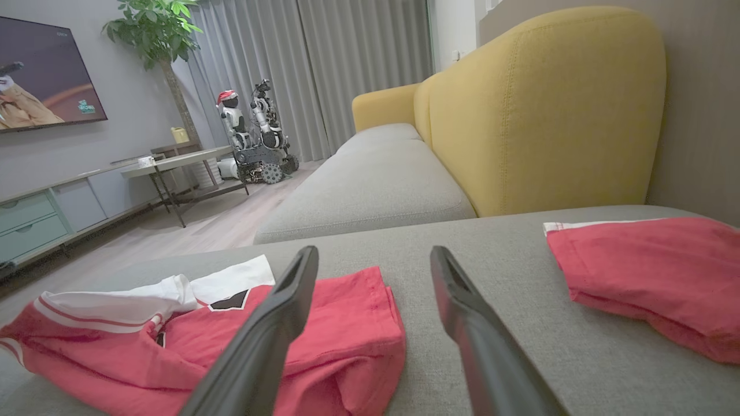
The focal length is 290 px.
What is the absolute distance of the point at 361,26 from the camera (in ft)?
10.395

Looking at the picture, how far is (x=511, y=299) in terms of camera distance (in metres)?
0.268

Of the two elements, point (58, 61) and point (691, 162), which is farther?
point (58, 61)

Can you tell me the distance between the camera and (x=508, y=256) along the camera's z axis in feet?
1.099

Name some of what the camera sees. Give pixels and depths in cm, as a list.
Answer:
- cushion [654,271]: 21.1 cm
- garment [323,334]: 23.5 cm
- side table [173,165]: 193.5 cm

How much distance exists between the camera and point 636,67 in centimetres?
45.0

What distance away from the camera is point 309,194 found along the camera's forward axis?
0.828 m

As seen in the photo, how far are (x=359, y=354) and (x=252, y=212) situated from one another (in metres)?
2.088

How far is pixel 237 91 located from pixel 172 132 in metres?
1.130

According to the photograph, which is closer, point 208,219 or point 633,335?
point 633,335

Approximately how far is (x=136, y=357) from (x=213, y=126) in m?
4.215

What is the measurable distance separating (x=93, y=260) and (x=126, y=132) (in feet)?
4.651

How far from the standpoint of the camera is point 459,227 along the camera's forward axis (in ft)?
1.460

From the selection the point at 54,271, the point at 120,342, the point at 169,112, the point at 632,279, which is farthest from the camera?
the point at 169,112

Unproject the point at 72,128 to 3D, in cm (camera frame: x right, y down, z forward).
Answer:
(-227.2, -77.8, 206.0)

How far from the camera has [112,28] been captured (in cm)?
239.0

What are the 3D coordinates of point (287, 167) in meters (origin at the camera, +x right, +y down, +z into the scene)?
(-0.911, -0.684, 3.093)

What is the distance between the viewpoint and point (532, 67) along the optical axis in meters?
0.476
